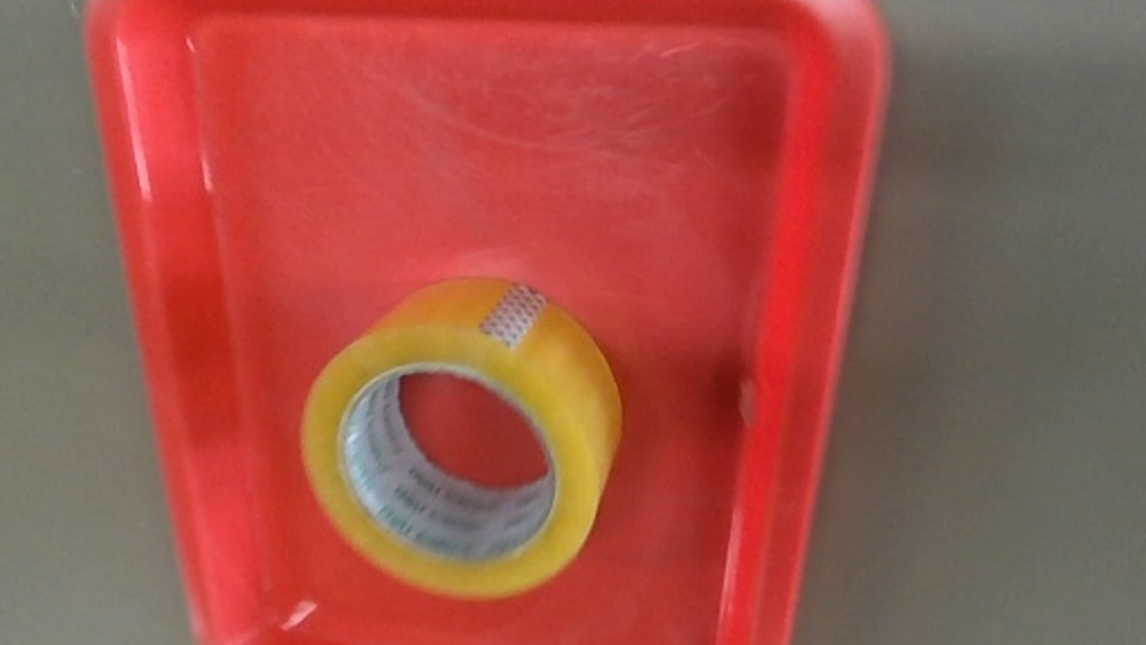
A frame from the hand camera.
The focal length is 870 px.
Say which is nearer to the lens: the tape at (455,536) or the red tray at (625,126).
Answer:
The red tray, by the look of it.
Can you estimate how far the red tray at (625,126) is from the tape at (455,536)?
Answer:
Close to 16.8 centimeters.
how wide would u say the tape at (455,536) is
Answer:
Roughly 12.2 centimeters.
